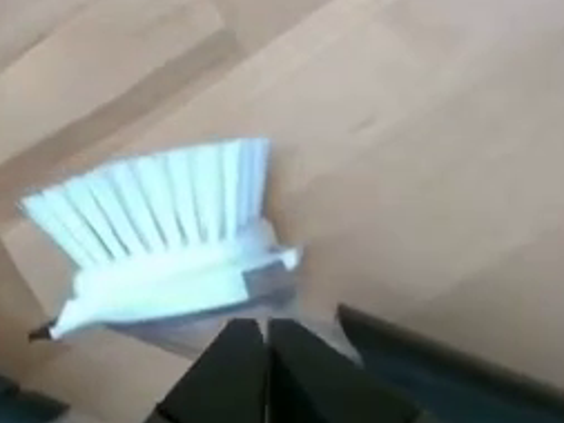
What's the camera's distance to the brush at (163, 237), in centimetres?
That's 21.2 cm.
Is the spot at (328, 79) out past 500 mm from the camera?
no
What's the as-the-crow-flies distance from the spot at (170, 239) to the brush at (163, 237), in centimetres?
I'd say 0.2 cm.
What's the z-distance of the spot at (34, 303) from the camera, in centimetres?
It's about 24.4 cm away.
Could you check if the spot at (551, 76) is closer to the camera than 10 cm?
no
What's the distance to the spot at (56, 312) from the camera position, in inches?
Around 9.6 in.
